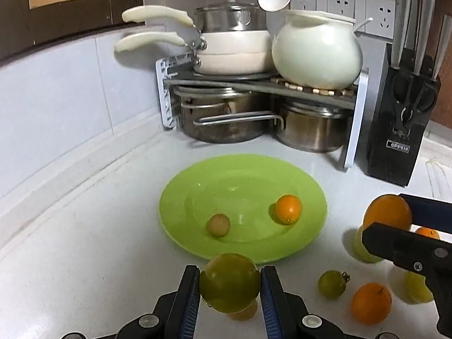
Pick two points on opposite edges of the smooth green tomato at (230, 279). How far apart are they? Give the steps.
True size ≈ 2.9 cm
Edge pixels: (224, 313), (235, 253)
Apparent size = sqrt((235 - 224)^2 + (313 - 253)^2) = 61 px
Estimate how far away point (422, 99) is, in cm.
27.6
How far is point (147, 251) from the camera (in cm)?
29.9
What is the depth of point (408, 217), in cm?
12.7
